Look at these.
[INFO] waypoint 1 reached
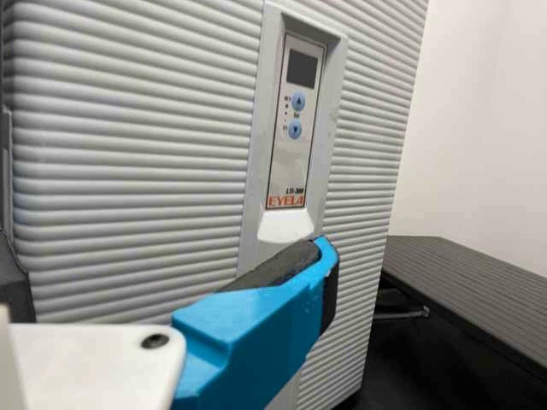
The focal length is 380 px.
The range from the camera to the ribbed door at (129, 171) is 19.5 cm.
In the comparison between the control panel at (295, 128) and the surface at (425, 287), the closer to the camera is the control panel at (295, 128).
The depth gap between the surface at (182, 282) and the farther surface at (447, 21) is 45.7 cm.
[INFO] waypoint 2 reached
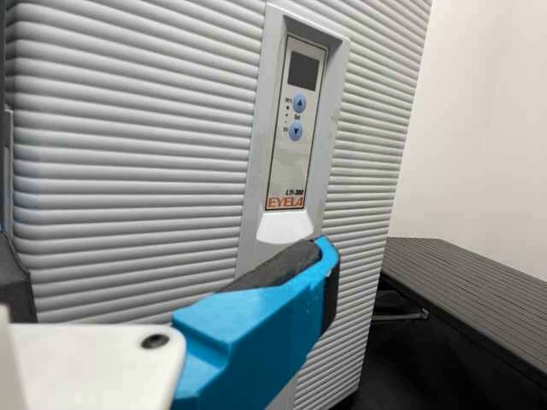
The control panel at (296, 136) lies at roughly 26.4 cm from the camera.
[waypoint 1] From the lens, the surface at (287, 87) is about 25.0 cm away.
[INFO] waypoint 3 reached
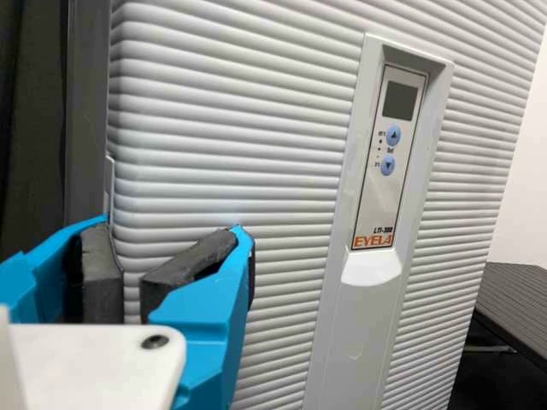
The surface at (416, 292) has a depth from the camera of 28.9 cm.
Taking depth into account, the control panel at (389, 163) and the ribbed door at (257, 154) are 9.5 cm apart.
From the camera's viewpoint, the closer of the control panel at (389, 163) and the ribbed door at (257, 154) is the ribbed door.
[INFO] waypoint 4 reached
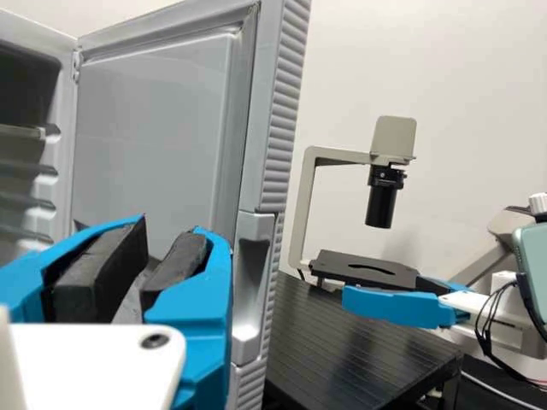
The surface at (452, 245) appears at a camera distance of 80.9 cm.
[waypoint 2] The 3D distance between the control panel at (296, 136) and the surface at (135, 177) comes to 11.4 cm.
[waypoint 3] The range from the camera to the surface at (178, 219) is 18.2 cm.
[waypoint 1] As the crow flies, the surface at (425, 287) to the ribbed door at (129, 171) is 33.8 cm.
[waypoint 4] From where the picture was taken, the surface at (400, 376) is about 39.1 cm away.
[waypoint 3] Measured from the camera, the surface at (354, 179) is 23.0 cm away.
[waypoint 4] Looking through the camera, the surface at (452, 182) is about 81.1 cm away.
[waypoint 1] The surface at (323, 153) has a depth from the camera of 28.2 cm.
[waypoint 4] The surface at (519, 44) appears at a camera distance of 75.2 cm.
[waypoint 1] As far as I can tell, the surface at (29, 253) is 17.7 cm from the camera.
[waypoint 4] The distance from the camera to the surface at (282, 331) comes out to 45.8 cm.
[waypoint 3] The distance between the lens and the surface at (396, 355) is 29.5 cm.
